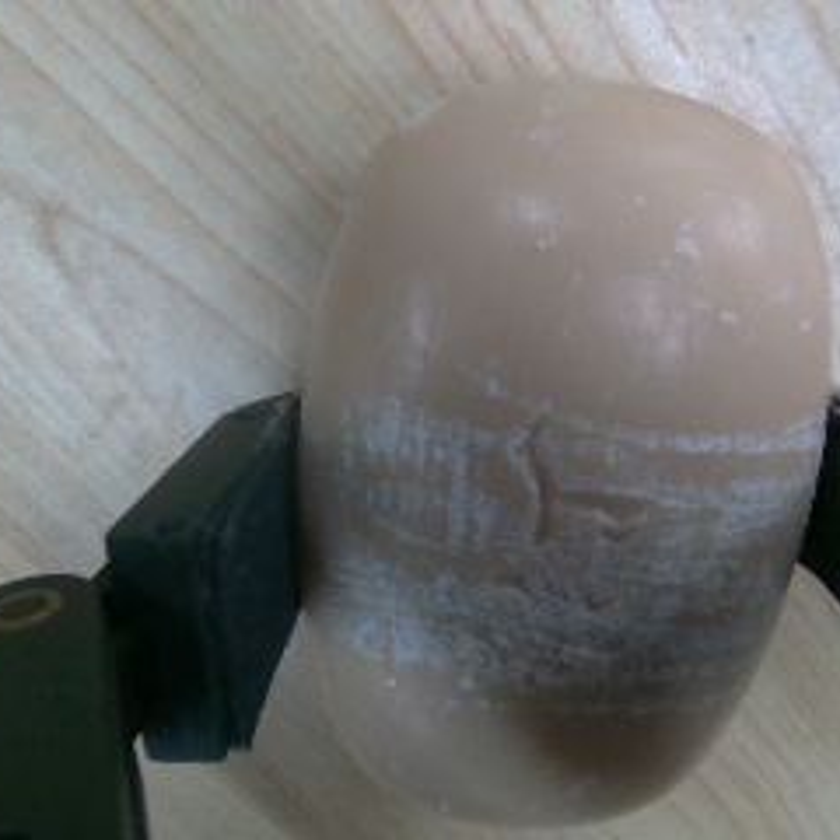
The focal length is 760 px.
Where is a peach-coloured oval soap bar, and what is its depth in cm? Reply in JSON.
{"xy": [568, 355], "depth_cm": 6.4}
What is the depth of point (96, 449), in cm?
10.1
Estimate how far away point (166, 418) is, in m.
0.100
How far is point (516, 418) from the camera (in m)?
0.065
